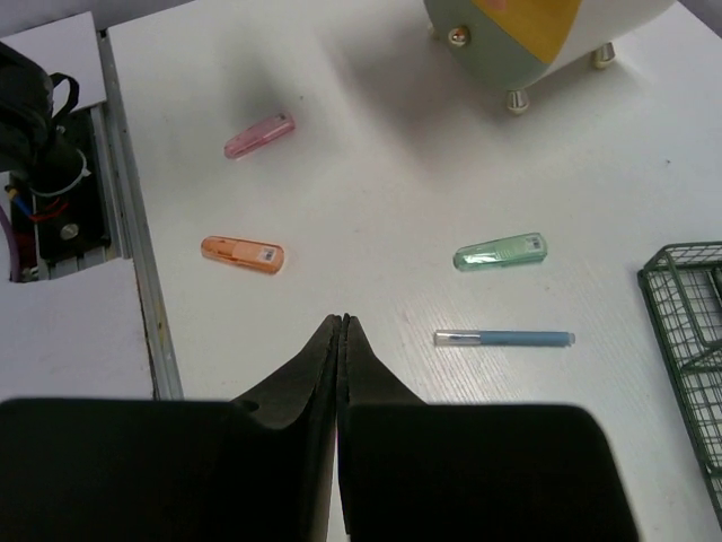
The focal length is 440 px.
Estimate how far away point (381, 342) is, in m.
0.397
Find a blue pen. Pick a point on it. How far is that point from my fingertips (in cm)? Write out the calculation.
Where the fingertips would meet: at (342, 327), depth ≈ 14.9 cm
Blue pen: at (504, 338), depth ≈ 38.3 cm
Forward = object depth − fingertip depth = 38.3 − 14.9 = 23.4 cm
Right of the fingertips ≈ 13.1 cm
Down from the fingertips ≈ 3.6 cm
Distance = √(forward² + right² + down²) = √(23.4² + 13.1² + 3.6²) = 27.1 cm
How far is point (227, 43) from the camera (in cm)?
58.6
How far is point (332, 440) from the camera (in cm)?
4.3
